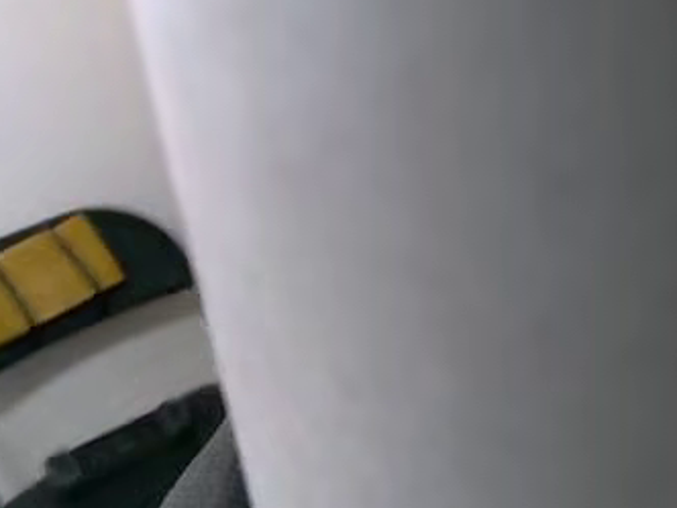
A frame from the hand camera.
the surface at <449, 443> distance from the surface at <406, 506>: 6 millimeters
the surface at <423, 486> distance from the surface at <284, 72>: 27 millimeters
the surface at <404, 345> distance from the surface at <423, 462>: 8 millimeters
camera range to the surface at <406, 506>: 54 millimeters
